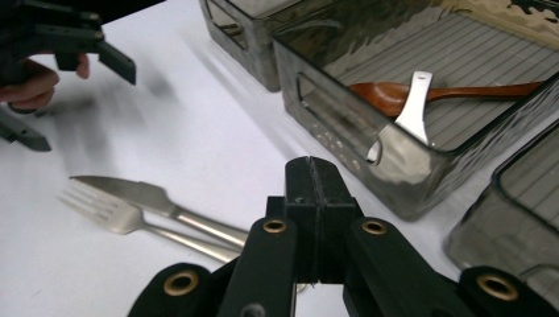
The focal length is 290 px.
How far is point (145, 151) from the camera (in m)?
0.264
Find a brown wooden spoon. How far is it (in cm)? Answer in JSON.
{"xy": [385, 95], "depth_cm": 23.2}
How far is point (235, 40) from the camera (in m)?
0.303
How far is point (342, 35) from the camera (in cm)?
26.8
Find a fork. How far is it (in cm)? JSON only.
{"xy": [119, 215], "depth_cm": 22.2}
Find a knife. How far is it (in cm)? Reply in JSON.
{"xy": [143, 194], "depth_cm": 23.1}
